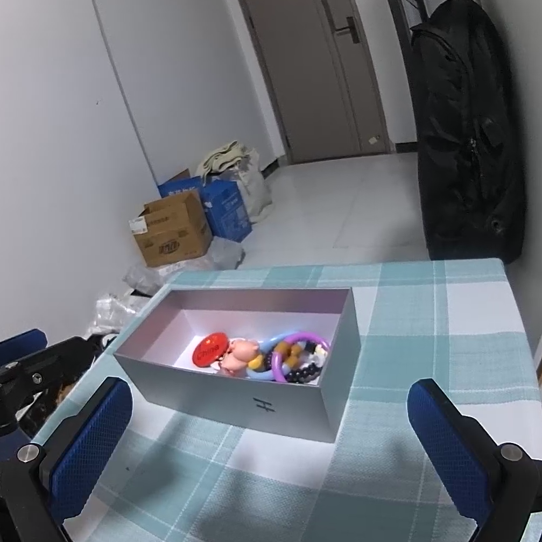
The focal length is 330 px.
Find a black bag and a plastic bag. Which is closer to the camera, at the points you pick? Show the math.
Black bag: at (471, 161), depth ≈ 36.7 cm
Plastic bag: at (225, 253), depth ≈ 130.2 cm
Compare the depths: 36.7 < 130.2
Closer to the camera: black bag
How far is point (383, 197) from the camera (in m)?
1.600
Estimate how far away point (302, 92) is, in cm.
220.8
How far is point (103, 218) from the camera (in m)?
1.153
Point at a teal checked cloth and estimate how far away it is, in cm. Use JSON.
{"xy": [202, 513], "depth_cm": 17.8}
